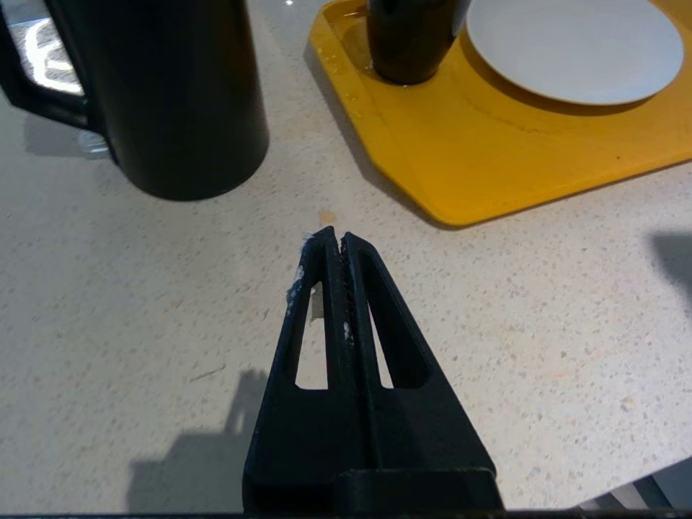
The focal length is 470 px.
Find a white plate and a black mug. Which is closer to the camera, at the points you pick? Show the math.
White plate: pixel (587, 51), depth: about 45.9 cm
Black mug: pixel (158, 51), depth: about 27.4 cm
Comparison: 27.4 < 45.9
Answer: black mug
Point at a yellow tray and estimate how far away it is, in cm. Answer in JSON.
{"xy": [488, 150], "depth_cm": 41.2}
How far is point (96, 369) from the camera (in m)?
0.318
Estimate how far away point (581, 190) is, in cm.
39.0
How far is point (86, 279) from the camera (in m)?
0.352
